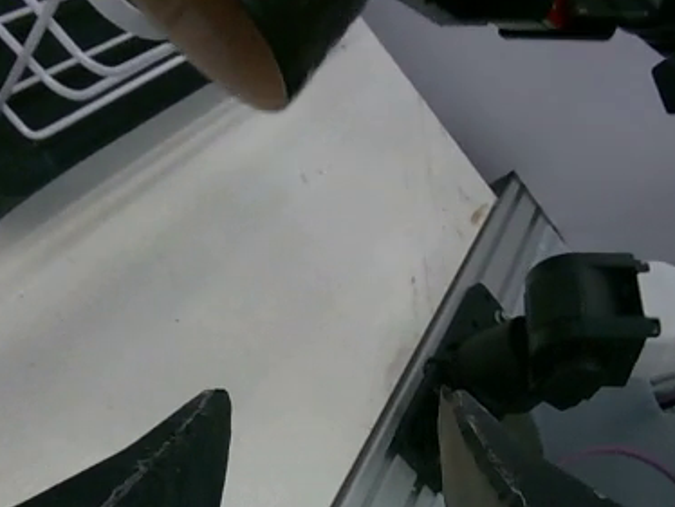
How far does the camera sit from the spot at x=661, y=343? In centimetres, please. Answer: About 41 cm.
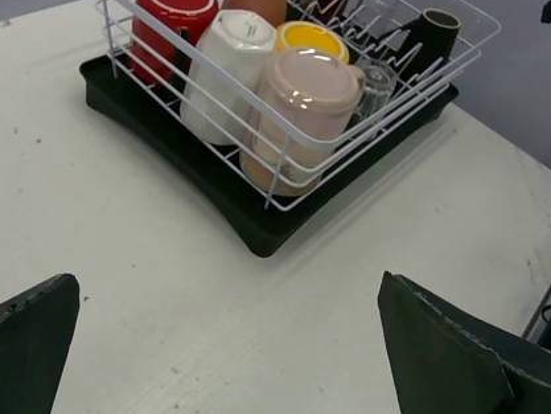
How far does the camera sit from the spot at x=501, y=339? In centimetres, please. Answer: About 10 cm.
